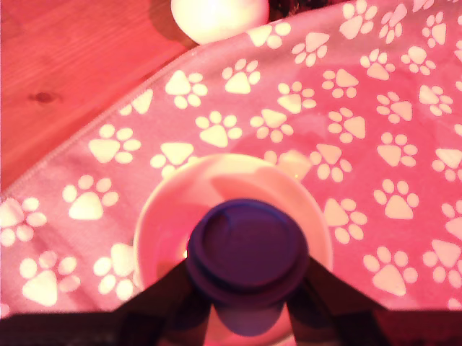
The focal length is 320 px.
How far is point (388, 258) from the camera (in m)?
0.219
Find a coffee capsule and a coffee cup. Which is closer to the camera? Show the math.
Coffee capsule: pixel (247, 249), depth ~ 8.5 cm
Coffee cup: pixel (155, 216), depth ~ 14.1 cm
Compare the depths: 8.5 < 14.1
Closer: coffee capsule
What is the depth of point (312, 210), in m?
0.145
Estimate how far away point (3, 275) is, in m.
0.189
